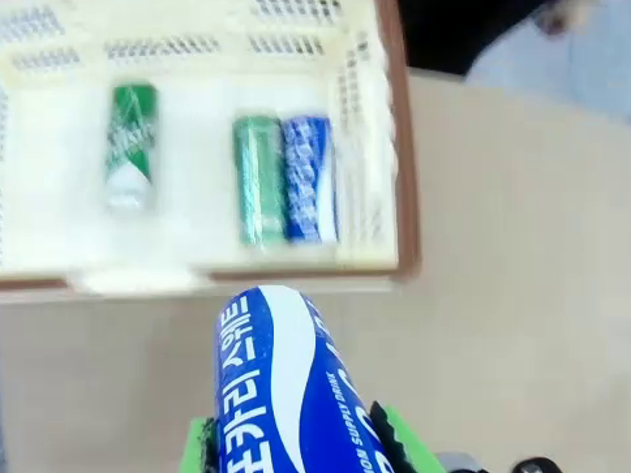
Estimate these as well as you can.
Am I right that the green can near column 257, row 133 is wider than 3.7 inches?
no
